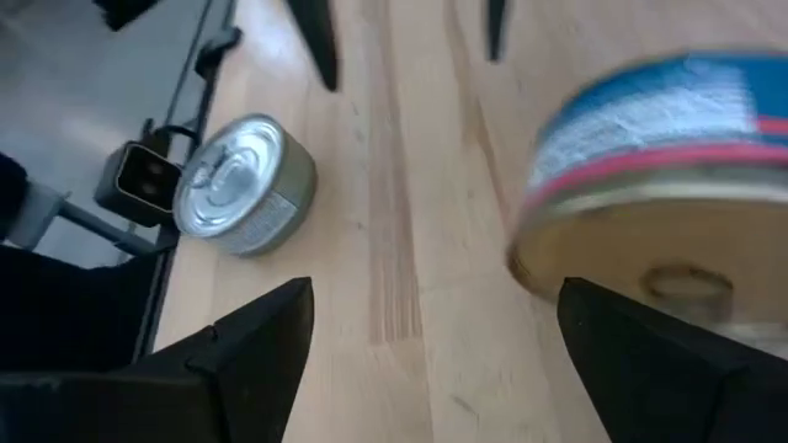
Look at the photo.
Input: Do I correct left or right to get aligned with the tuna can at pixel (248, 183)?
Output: Left.
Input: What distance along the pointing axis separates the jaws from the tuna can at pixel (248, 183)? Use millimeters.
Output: 119 millimeters.
